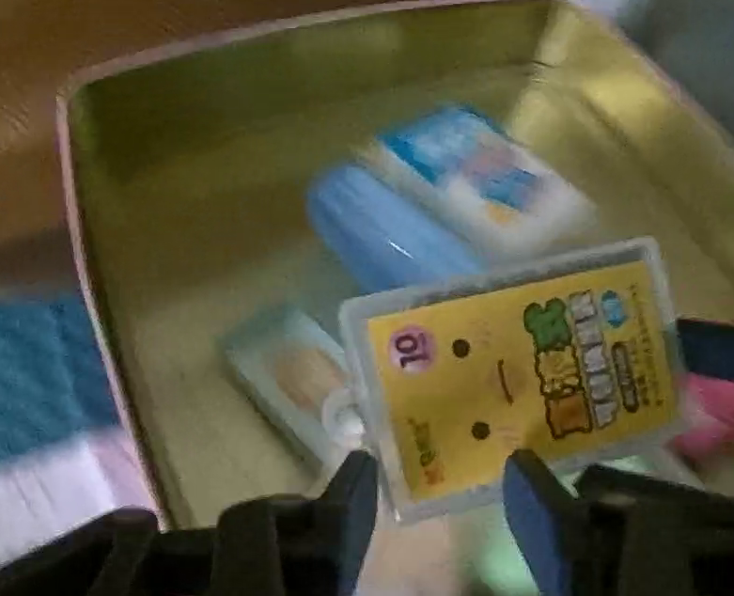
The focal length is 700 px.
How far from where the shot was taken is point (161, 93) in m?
0.334

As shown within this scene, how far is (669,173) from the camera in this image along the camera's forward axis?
1.179 feet

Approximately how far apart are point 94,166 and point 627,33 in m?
0.392

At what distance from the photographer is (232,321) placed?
31.3cm

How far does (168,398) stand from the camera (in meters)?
0.287

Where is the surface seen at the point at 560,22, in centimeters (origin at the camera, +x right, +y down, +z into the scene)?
(11.6, -17.0, 39.5)

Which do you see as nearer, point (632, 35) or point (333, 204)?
point (333, 204)

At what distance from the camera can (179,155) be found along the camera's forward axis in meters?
0.367

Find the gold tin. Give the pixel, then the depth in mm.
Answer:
(304,63), 360 mm

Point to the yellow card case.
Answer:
[520, 368]

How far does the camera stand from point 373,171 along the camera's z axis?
33.1 cm

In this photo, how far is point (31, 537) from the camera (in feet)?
0.815

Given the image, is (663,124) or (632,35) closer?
(663,124)

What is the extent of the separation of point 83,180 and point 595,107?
294mm

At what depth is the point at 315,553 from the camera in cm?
9.5

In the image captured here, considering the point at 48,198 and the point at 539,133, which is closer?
the point at 48,198

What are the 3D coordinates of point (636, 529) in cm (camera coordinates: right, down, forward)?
(3.5, 3.1, 8.4)

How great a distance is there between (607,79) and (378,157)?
0.154 metres
